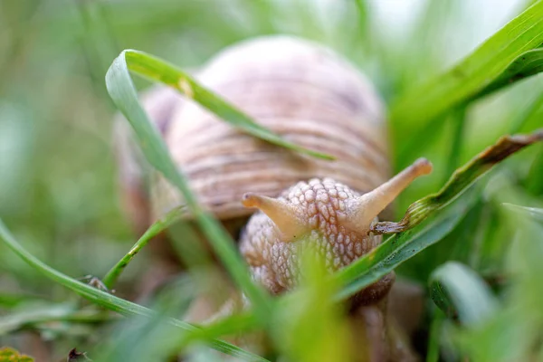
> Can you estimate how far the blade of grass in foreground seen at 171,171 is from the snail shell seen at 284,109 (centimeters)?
approximately 4.5 cm
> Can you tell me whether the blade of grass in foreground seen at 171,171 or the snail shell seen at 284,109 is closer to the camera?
the blade of grass in foreground
